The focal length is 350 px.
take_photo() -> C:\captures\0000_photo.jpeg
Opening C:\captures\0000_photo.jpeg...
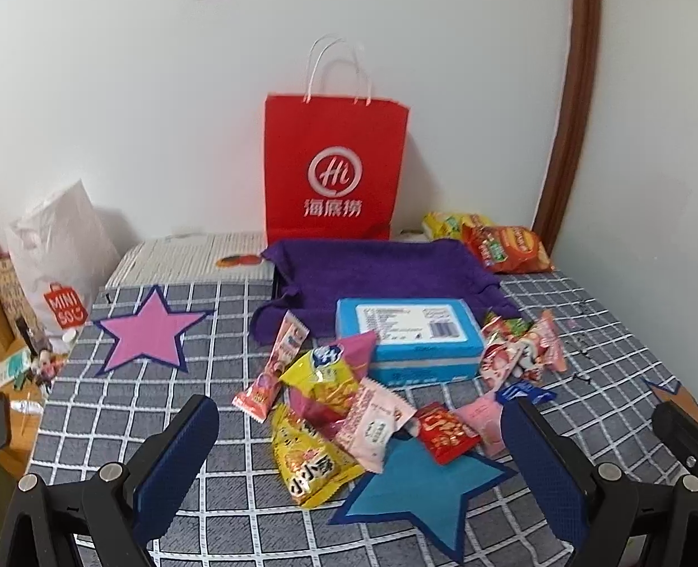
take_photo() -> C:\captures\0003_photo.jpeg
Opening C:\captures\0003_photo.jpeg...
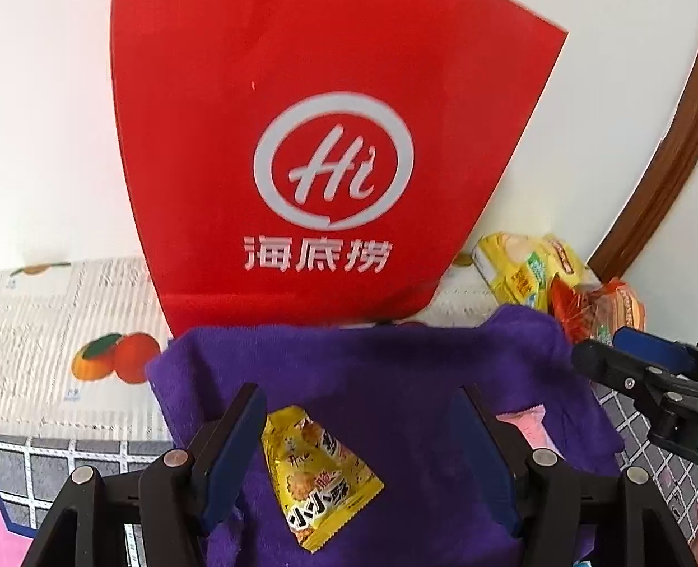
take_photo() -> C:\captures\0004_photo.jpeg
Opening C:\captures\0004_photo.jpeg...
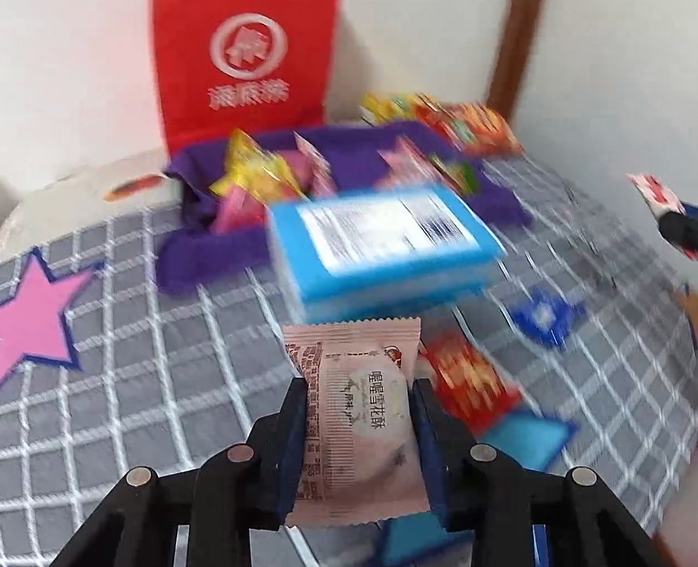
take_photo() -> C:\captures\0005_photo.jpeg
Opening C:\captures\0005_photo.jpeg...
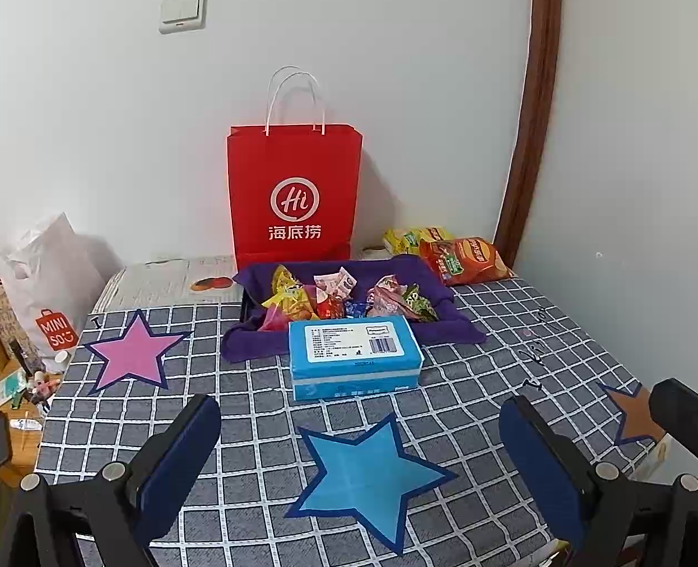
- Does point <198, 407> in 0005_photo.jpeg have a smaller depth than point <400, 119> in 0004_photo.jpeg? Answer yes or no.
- yes
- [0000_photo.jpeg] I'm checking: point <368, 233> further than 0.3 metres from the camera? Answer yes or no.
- yes
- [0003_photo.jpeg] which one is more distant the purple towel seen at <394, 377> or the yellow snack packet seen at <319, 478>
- the purple towel
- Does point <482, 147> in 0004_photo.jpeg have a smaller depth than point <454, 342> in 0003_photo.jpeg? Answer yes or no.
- no
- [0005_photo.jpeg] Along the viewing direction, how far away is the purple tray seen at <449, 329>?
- approx. 0.493 metres
